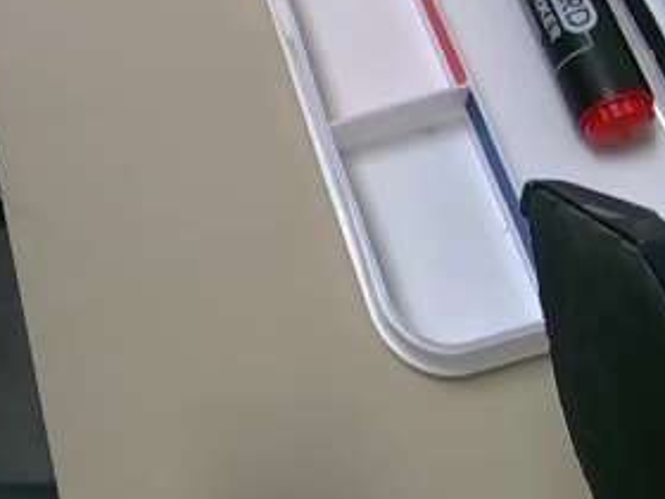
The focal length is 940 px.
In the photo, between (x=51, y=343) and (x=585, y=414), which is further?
(x=51, y=343)

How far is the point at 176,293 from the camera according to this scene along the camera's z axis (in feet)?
0.769

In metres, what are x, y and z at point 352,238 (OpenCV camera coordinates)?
(0.004, -0.003, 0.231)

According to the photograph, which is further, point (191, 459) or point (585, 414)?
point (191, 459)

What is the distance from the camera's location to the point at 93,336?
23.1 centimetres

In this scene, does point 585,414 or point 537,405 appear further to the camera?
point 537,405

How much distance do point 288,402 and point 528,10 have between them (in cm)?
11.4

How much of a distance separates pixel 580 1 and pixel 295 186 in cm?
8.2

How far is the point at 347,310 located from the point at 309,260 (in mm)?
16

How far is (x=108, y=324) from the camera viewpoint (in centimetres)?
23.3

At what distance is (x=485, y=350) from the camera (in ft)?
0.712

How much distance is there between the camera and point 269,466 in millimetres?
219

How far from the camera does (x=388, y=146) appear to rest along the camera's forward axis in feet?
0.792

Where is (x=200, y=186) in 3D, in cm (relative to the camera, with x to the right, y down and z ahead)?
(-3.5, -1.7, 24.4)

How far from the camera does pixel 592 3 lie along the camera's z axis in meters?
0.231

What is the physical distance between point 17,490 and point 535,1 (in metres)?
0.297

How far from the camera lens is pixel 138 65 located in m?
0.258

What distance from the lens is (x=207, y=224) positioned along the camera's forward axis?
240mm

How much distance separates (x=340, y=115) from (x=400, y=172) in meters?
0.022

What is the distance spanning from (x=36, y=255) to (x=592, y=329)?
0.554 ft

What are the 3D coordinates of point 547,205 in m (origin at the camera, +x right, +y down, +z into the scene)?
(0.025, -0.006, 0.118)
